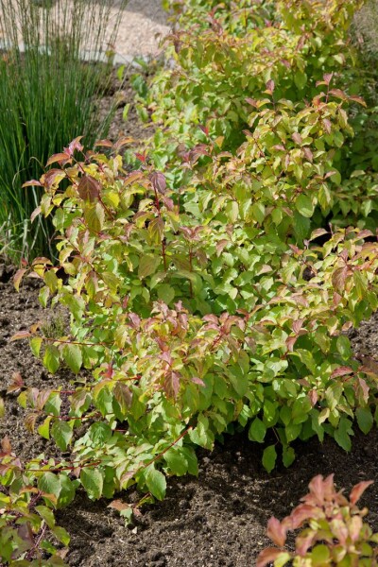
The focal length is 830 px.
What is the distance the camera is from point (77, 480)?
2.43m

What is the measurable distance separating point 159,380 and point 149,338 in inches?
7.3

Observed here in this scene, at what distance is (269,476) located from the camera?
8.43 feet

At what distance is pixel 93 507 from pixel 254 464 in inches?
20.5

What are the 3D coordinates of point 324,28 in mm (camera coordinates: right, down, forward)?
(571, -1073, 3510)

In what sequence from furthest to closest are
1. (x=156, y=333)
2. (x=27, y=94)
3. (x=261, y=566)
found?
(x=27, y=94), (x=156, y=333), (x=261, y=566)

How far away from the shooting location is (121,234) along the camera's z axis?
2.45 metres

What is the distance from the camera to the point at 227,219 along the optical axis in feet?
9.26

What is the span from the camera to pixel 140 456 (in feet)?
7.78

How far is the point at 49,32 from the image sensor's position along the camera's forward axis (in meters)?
3.63

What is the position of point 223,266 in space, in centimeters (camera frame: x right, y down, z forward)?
(11, -6, 271)

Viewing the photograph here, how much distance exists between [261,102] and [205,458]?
4.00ft

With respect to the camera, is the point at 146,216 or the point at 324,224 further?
the point at 324,224

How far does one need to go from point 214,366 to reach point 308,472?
510 mm

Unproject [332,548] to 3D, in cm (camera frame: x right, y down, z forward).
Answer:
(25, 47, 147)

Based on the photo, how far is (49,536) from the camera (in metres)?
2.36

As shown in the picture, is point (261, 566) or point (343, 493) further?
point (343, 493)

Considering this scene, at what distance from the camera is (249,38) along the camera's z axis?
370cm

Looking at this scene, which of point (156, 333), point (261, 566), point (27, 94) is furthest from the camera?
point (27, 94)

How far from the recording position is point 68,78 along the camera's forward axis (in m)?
3.59

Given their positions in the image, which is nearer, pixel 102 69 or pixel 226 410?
pixel 226 410

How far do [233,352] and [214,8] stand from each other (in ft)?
8.03

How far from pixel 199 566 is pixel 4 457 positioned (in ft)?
2.00
